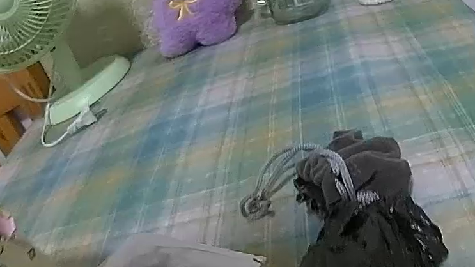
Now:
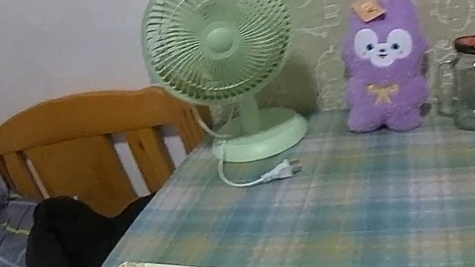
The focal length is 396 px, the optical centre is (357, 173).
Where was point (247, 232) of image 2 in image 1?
[44, 189]
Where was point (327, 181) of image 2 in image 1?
[124, 114]
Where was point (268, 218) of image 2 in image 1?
[64, 168]
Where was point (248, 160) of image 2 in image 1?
[69, 117]
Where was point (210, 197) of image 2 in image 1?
[29, 164]
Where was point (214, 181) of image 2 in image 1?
[36, 147]
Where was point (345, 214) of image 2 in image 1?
[128, 143]
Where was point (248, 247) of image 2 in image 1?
[40, 203]
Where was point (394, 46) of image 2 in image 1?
out of view
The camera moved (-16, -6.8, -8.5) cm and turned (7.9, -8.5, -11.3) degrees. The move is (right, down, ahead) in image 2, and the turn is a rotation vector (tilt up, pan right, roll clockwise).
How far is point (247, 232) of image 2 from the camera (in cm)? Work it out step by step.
Same point in image 1: (44, 189)
Lens distortion: too large to triangulate
Estimated depth ≈ 46.7 cm
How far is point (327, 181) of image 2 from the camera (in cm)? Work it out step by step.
Same point in image 1: (124, 114)
Lens distortion: too large to triangulate
Estimated depth ≈ 54.2 cm
